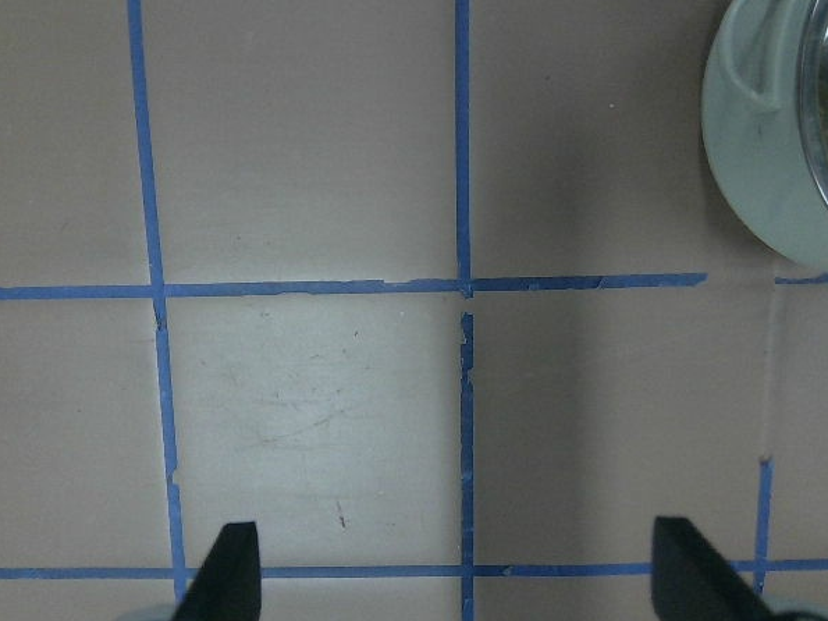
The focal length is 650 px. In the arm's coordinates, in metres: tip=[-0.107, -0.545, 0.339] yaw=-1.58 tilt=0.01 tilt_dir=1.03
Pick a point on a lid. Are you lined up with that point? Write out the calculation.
Lid: pixel (821, 42)
Spot straight below the gripper: (424, 329)
Gap right in the picture ≈ 0.213 m
Gap up in the picture ≈ 0.171 m
Picture right, in the arm's axes = (cos(yaw), sin(yaw)) = (cos(-1.58), sin(-1.58)) = (-0.009, -1.000)
Picture up, in the arm's axes = (-sin(yaw), cos(yaw)) = (1.000, -0.009)
Move = gap right · picture right + gap up · picture up = 0.213 · (-0.009, -1.000) + 0.171 · (1.000, -0.009) = (0.169, -0.215) m
Goal = tip + move = (-0.107, -0.545) + (0.169, -0.215) = (0.062, -0.760) m
Length of the move = √(0.169² + (-0.215)²) = 0.273 m
Lined up (within 0.02 m)? 0.273 ≥ 0.02, so no
